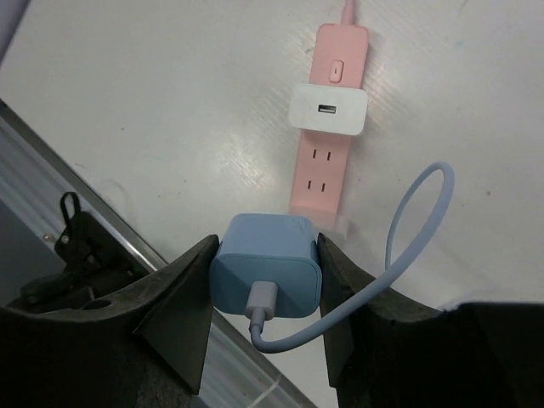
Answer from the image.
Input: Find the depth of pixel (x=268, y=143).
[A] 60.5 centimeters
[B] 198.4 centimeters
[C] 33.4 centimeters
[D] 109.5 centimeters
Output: [C]
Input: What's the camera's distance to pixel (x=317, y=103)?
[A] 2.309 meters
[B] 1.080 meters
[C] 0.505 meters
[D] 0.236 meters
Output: [D]
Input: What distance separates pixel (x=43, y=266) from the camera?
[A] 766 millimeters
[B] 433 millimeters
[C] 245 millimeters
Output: [B]
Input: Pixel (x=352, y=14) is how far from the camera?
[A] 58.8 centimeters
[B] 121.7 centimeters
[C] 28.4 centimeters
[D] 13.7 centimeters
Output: [C]
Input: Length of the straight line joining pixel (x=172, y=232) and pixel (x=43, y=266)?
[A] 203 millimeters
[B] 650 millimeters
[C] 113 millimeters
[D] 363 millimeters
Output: [A]
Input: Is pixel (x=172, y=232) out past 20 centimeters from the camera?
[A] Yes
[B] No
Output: [A]
